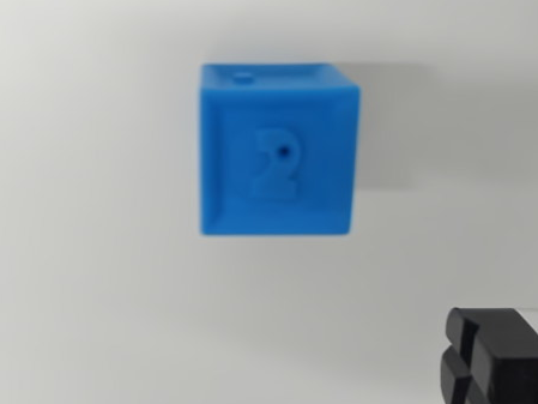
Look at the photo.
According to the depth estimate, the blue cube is 20.7 centimeters from the camera.
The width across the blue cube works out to 5.2 centimeters.
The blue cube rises 5.3 centimeters from the table.
